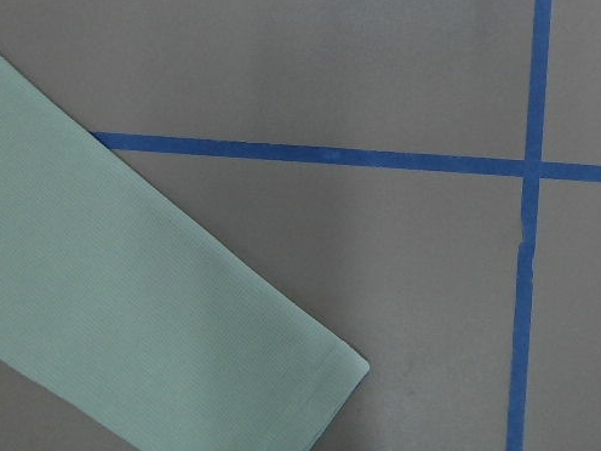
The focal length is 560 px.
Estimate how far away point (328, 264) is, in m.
0.338
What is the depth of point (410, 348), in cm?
33.6
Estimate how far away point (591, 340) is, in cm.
33.3
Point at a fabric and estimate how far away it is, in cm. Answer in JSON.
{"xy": [110, 298], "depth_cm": 33.9}
